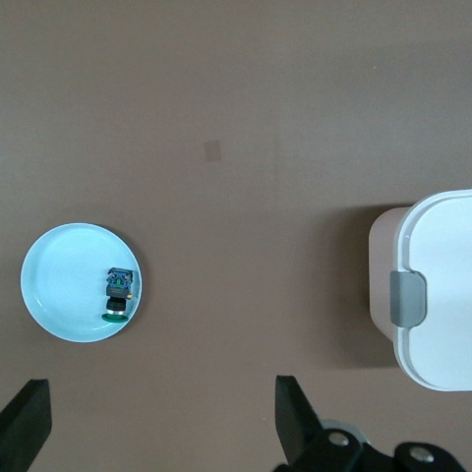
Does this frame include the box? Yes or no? Yes
